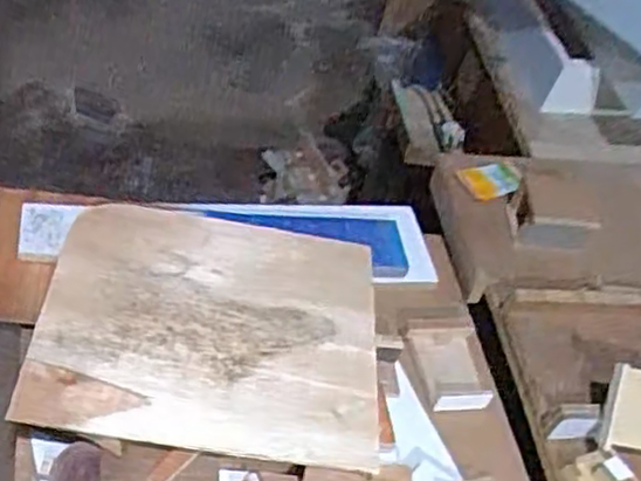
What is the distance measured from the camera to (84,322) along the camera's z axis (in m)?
0.783

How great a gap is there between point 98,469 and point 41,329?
0.488 feet

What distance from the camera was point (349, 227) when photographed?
3.274ft

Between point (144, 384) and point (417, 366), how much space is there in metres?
0.315

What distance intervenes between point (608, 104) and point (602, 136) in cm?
5.1

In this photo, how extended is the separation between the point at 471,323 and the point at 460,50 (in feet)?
2.361

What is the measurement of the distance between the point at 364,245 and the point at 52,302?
0.369 metres

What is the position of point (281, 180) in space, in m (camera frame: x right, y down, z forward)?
(-0.102, -0.144, 2.074)

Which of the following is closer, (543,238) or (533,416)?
(533,416)

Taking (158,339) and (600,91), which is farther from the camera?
(600,91)

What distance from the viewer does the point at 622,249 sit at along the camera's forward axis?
1.050m

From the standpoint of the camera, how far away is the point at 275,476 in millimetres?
749

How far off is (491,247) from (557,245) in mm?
77

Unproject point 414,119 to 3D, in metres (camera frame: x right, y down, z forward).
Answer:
(0.168, -0.217, 1.595)

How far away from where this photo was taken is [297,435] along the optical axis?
2.471ft

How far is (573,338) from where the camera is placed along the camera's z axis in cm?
98.0

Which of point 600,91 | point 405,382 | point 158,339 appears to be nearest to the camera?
point 158,339

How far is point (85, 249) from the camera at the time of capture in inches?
33.70

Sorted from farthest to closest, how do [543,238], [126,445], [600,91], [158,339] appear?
[600,91] → [543,238] → [158,339] → [126,445]

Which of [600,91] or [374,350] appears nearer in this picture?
[374,350]

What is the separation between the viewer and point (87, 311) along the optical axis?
2.614 feet

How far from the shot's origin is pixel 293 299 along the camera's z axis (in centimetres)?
87.9

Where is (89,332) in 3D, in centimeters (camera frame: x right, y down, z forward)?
(-22.4, 8.9, 77.1)
